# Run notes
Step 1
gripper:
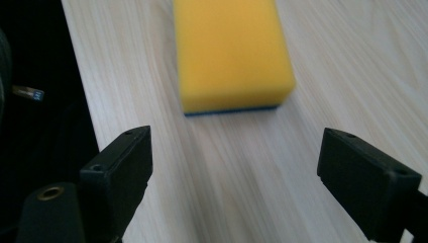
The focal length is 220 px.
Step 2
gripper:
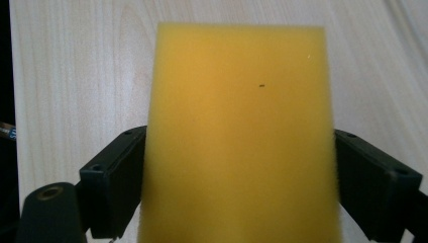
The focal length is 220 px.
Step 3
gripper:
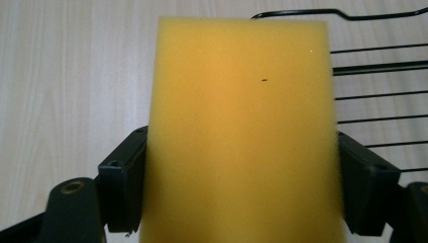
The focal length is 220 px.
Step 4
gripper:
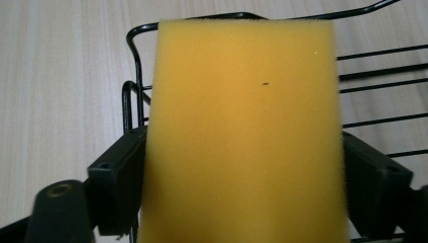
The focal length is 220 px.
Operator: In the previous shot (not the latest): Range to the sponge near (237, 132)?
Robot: 3.0 inches
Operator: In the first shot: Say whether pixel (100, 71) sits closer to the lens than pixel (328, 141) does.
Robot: no
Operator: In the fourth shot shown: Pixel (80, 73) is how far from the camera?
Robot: 6.4 inches
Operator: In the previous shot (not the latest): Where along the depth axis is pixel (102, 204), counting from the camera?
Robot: 2.6 inches
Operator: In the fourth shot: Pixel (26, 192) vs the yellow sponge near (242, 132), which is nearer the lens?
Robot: the yellow sponge near (242, 132)
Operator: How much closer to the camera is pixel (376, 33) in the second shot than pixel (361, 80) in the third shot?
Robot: 2.6 inches
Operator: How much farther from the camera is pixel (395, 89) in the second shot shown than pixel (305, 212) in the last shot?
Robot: 2.1 inches
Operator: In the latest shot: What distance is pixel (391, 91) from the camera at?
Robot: 5.8 inches
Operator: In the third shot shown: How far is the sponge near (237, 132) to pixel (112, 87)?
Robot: 6.2 inches
